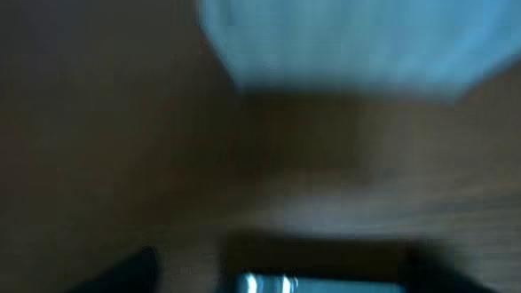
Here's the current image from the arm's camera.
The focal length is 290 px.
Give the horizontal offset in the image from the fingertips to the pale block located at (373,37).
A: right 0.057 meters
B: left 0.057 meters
A
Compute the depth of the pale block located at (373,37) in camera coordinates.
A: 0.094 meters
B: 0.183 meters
B
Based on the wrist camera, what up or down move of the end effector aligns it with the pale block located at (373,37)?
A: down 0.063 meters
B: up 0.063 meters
B
